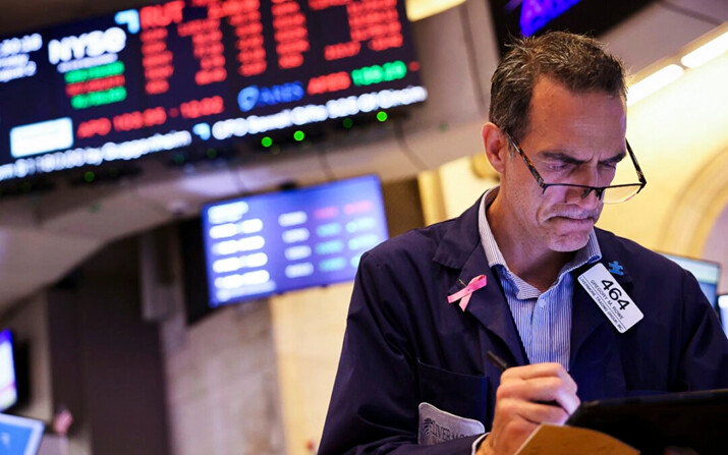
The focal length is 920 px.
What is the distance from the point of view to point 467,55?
5.10 metres

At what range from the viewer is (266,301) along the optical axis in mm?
6176

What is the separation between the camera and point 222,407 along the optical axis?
6.42 meters

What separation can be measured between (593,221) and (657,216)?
3334 millimetres

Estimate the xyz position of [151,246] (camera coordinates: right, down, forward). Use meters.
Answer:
(-1.56, 0.14, 6.75)

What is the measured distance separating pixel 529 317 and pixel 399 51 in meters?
3.35

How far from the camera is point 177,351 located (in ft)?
23.1

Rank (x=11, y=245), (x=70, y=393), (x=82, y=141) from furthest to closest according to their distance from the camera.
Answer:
(x=70, y=393) > (x=11, y=245) > (x=82, y=141)

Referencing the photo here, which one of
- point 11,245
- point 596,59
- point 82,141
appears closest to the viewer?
point 596,59

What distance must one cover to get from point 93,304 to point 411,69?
4138mm

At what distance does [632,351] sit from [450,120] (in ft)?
11.5

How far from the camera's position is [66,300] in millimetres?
7582

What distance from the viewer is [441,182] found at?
238 inches

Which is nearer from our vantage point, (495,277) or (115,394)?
(495,277)

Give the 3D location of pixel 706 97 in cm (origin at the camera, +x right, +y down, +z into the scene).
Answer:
(169, -64, 457)

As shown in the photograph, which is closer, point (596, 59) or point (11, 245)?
point (596, 59)

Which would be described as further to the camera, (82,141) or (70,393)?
(70,393)

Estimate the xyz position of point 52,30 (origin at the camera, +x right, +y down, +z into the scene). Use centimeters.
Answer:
(-179, -113, 530)

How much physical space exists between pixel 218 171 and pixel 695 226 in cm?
262

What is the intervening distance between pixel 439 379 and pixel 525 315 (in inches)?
8.1

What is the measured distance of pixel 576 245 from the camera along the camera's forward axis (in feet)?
5.44

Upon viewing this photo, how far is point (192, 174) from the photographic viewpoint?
17.6 ft

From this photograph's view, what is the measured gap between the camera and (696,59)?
4383 millimetres
